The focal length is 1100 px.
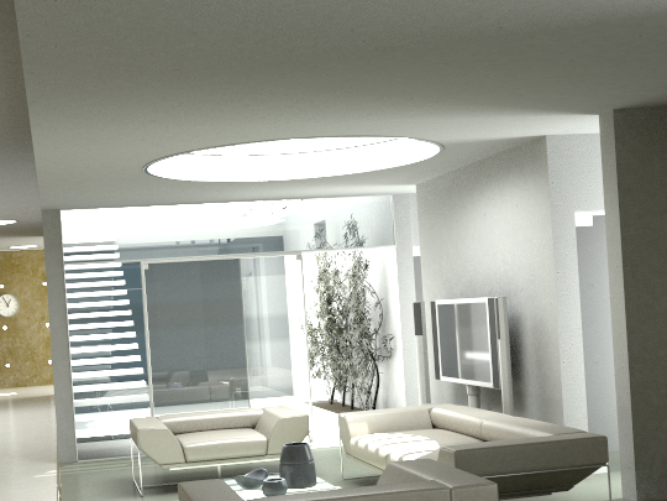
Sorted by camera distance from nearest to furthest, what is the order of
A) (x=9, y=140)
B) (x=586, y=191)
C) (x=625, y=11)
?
(x=625, y=11), (x=586, y=191), (x=9, y=140)

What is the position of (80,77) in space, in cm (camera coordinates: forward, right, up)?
(543, -125, 85)

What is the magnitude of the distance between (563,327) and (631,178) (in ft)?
4.81

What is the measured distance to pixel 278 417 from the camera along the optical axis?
9.33 m

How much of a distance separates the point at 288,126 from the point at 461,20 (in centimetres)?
263

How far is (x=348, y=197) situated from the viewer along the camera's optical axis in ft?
40.8

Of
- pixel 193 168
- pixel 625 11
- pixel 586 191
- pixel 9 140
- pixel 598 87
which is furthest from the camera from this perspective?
pixel 9 140

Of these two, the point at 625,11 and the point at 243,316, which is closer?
the point at 625,11

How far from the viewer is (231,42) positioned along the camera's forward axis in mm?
4975

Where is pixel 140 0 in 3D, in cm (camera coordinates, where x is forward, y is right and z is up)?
(421, -74, 95)

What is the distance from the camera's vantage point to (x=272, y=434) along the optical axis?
925cm

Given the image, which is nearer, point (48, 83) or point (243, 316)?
point (48, 83)

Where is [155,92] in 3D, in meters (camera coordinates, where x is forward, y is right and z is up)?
(5.92, -0.96, 0.85)

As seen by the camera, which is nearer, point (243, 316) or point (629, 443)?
point (629, 443)

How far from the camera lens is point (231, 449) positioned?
30.0 feet

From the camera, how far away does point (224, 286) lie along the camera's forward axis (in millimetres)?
11965

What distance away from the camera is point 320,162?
10311 millimetres

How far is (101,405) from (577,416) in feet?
17.4

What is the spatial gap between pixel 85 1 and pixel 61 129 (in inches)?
109

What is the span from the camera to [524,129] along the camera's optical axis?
831 cm

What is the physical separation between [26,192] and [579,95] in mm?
9704

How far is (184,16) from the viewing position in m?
4.49

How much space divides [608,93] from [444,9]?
2.66 meters
